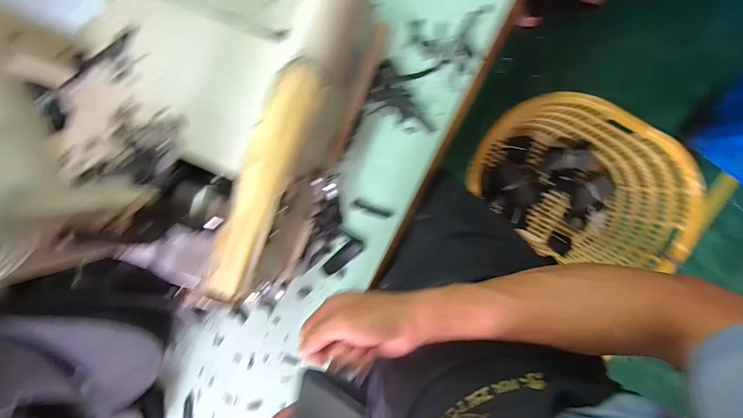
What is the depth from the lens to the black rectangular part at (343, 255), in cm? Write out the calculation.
Edges: (324, 272), (362, 240)
Physical size across the view ≈ 7.1 cm
Size in the image = √((362 − 324)² + (272 − 240)²) = 50 px
Focal length ≈ 330 px
Depth = focal length × physical size / size in the image = 330 × 7.1 / 50 = 46.9 cm
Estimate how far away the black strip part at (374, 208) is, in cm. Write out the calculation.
Edges: (353, 201), (390, 217)
Physical size across the view ≈ 5.7 cm
Size in the image = √((390 − 353)² + (217 − 201)²) = 40 px
Depth = focal length × physical size / size in the image = 330 × 5.7 / 40 = 47.0 cm
